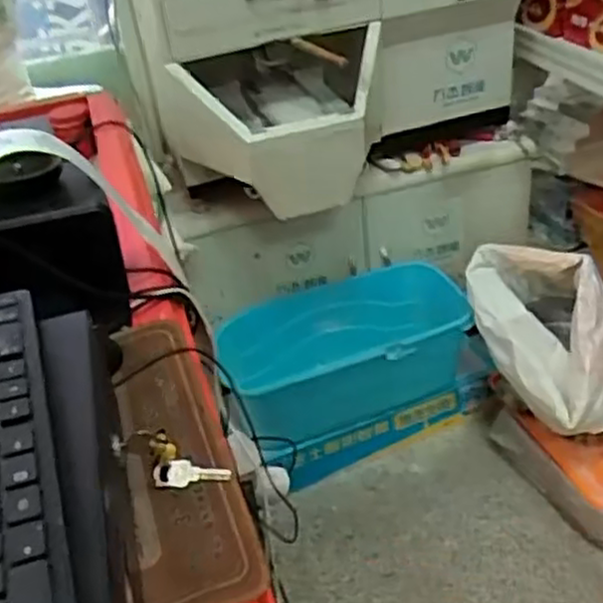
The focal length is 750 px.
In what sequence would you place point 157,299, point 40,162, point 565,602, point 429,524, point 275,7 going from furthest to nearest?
point 429,524
point 565,602
point 275,7
point 157,299
point 40,162

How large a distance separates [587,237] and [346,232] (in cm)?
48.2

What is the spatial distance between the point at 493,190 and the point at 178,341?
94.4cm

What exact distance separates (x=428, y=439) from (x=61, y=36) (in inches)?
50.78

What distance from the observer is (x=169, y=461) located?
53.0cm

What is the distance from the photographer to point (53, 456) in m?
0.40

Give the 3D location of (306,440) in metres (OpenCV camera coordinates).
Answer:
(0.010, 0.258, 1.408)

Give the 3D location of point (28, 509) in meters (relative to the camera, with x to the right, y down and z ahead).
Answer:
(-0.131, 0.100, 0.364)

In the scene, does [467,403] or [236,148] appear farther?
[467,403]

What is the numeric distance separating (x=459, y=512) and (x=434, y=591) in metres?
0.18

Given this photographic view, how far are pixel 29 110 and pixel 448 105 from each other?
68.7 centimetres

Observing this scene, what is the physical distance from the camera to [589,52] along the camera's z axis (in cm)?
116.1

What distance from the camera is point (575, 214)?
1493mm

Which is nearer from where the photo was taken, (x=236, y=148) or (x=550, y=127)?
(x=236, y=148)

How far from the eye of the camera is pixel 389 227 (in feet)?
4.75

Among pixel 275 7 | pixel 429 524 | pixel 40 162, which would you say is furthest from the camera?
pixel 429 524

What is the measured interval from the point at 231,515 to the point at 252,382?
94.4 centimetres

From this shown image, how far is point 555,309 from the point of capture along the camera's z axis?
1.40 metres

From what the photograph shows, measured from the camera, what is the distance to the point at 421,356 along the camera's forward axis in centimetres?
136.5

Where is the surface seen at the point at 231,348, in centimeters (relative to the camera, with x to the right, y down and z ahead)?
(-13.3, 8.9, 143.2)

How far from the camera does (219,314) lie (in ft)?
4.91

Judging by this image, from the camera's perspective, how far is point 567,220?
152.0 cm

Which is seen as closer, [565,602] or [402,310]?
[565,602]
